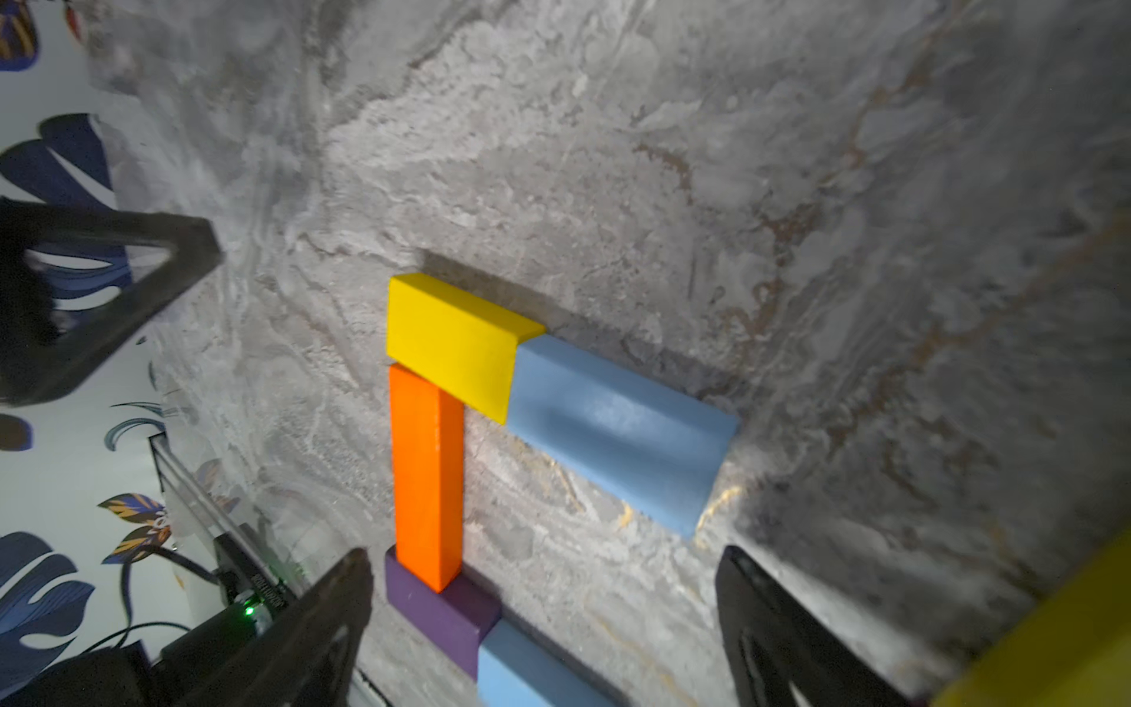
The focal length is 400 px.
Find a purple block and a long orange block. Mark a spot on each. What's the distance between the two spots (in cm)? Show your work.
Purple block: at (457, 614), depth: about 16.5 cm
Long orange block: at (426, 413), depth: about 14.8 cm
Offset across the image: about 8.1 cm
Depth offset = 16.5 - 14.8 = 1.7 cm
Straight-line distance = sqrt(offset across the image^2 + depth offset^2) = sqrt(8.1^2 + 1.7^2) = 8.3 cm
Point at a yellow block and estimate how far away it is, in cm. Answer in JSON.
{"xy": [453, 334], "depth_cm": 13.0}
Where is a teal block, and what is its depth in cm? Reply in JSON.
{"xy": [524, 679], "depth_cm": 14.9}
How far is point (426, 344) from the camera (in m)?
0.139
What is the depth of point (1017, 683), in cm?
7.0
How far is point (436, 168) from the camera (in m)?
0.143
